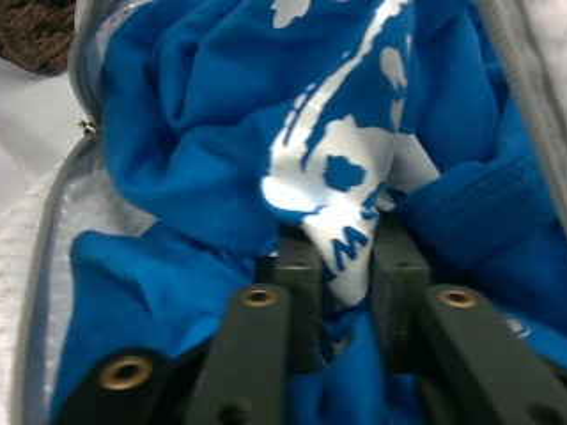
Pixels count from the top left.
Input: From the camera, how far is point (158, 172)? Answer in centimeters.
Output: Roughly 10.6 cm from the viewpoint.
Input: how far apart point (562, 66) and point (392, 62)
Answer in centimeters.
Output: About 3.0 cm.
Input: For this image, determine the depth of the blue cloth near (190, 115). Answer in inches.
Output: I'd estimate 3.8 in.
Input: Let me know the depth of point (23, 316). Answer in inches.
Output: It's about 3.9 in away.
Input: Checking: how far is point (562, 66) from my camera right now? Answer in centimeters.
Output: Roughly 6.0 cm from the viewpoint.
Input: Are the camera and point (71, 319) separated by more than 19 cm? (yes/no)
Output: No
